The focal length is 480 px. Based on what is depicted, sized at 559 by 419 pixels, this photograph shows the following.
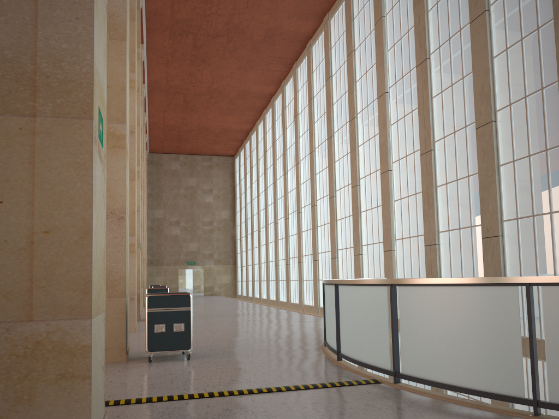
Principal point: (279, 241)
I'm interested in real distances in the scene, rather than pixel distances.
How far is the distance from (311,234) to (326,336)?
65.2ft

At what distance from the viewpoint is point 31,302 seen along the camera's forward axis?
189 inches

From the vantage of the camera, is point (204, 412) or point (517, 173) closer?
point (204, 412)

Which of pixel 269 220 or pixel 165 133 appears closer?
pixel 269 220

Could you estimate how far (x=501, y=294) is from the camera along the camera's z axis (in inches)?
255

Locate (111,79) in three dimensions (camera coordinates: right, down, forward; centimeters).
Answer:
(-402, -386, 1157)

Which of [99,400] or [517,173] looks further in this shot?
[517,173]

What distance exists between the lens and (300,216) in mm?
33707

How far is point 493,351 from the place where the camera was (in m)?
6.54

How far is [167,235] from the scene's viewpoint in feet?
190

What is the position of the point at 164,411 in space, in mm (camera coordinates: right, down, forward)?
(-1615, 2387, 6759)

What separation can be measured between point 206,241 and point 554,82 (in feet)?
162

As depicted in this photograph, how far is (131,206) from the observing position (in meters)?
17.8

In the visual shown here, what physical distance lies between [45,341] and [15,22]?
10.7ft

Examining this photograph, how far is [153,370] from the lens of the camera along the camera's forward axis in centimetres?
997

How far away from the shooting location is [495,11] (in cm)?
1474

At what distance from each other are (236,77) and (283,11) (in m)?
9.63

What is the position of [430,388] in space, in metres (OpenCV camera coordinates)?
(5.69, 5.57, 18.23)

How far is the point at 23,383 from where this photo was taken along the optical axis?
4.68 metres

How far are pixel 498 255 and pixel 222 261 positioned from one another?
47.0 meters

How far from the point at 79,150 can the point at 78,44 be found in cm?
113

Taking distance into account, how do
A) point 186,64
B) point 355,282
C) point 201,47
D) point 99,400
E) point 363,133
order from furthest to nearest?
point 186,64, point 201,47, point 363,133, point 355,282, point 99,400

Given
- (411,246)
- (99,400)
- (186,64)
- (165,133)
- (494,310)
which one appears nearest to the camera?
(99,400)
